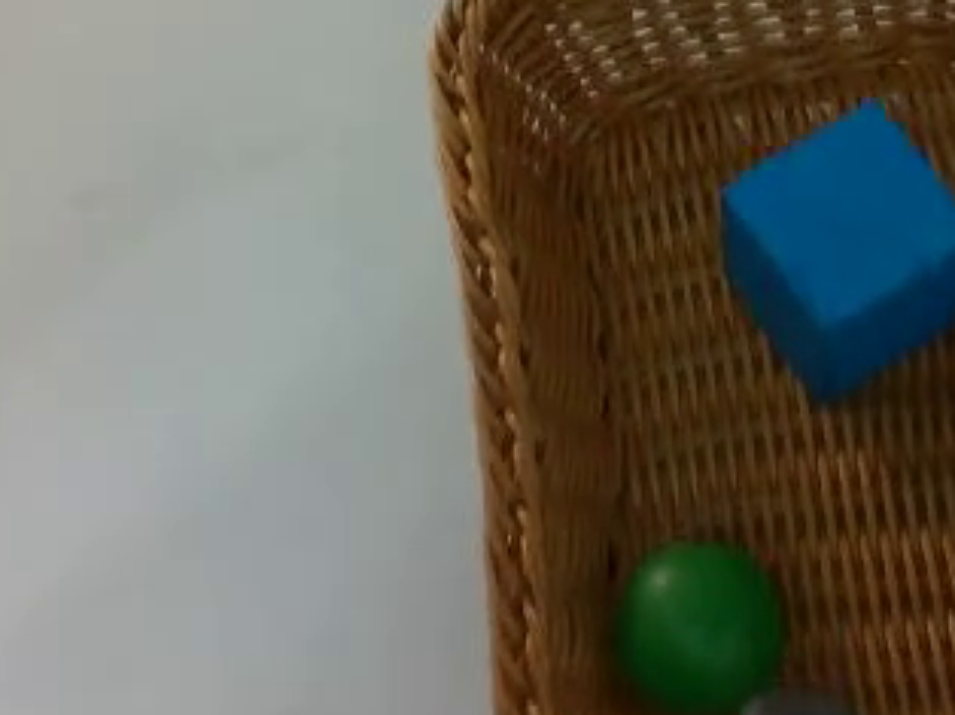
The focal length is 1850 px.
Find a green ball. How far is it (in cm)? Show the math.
Position in the image: (694, 625)
Opposite edges: (615, 632), (786, 632)
Span in the image = 786 - 615 = 171 px
True span ≈ 4.2 cm
Distance from the camera = focal length · true span / span in the image = 1850 · 4.2 / 171 = 45.4 cm
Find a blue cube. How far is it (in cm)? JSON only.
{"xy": [850, 244], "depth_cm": 47.4}
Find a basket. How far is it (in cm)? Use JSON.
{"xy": [482, 302], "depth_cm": 47.8}
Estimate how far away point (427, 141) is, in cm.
57.4
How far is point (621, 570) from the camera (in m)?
0.492
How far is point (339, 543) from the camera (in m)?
0.512
